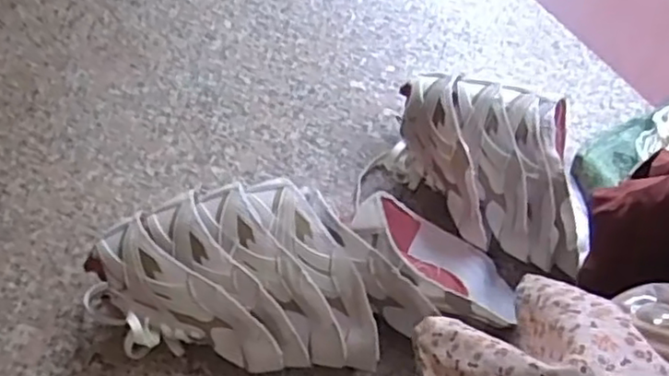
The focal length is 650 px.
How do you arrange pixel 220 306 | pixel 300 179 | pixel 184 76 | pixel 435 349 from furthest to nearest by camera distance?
pixel 184 76, pixel 300 179, pixel 220 306, pixel 435 349

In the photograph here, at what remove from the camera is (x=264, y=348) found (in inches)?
26.02

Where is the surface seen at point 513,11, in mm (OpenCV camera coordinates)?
(292, -288, 1065)

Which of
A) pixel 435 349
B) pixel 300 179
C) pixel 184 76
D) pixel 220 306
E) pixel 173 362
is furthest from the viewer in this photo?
pixel 184 76

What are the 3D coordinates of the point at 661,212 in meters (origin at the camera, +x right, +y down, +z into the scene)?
(0.264, 0.020, 0.529)

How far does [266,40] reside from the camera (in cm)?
99.3

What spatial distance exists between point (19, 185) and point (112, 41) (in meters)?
0.27

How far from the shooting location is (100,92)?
3.039 feet

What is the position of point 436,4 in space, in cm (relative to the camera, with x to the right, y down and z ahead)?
(16.6, -30.0, 106.5)

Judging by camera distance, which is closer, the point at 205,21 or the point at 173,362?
the point at 173,362

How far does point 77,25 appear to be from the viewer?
1000mm

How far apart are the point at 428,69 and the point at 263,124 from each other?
0.27m

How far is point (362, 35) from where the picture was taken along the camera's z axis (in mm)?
1009

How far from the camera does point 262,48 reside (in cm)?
98.4

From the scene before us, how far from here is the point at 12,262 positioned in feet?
2.56

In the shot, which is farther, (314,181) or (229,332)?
(314,181)

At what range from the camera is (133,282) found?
0.65 m

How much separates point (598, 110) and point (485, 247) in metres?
0.33

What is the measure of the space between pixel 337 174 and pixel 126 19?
0.43m

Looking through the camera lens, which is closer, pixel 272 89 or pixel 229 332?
pixel 229 332

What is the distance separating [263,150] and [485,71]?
0.36 metres

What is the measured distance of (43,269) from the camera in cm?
77.7

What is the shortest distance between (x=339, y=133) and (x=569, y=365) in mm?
629
